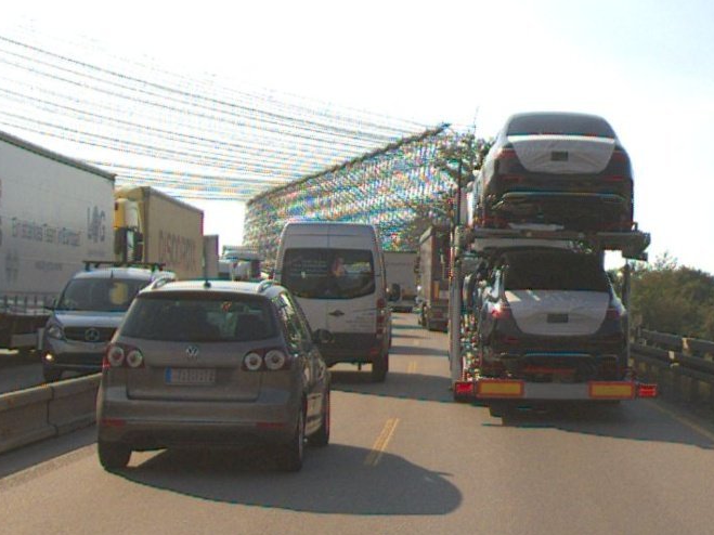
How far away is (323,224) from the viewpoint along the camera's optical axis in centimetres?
2956

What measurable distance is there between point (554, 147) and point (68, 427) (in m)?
6.53

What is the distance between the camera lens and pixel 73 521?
1180 cm

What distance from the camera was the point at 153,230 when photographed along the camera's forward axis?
48.1m

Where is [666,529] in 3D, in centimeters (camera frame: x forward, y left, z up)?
(1158, -207, -167)

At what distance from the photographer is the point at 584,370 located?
73.4 ft

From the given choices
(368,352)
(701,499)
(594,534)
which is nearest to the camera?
(594,534)

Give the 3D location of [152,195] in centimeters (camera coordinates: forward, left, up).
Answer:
(4784, 544, 185)

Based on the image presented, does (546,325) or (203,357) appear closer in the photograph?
(203,357)

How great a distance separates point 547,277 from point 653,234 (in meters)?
1.45

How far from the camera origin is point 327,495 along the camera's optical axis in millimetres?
13412

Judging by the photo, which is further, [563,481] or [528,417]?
[528,417]

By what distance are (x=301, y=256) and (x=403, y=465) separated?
13.8 meters

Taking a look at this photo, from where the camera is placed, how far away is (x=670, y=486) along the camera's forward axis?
14194 mm

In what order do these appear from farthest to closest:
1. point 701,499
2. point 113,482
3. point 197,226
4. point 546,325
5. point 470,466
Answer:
point 197,226, point 546,325, point 470,466, point 113,482, point 701,499

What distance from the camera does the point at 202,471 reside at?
15.1 metres

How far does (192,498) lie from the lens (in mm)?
13181

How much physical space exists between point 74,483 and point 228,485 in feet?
3.95

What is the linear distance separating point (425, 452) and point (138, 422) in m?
3.45

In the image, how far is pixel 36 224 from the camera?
3381 cm

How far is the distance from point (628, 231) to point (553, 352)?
1877mm

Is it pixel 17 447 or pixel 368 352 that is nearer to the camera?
pixel 17 447

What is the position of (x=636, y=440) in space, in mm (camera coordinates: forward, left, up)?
(18951, -3049, -1800)
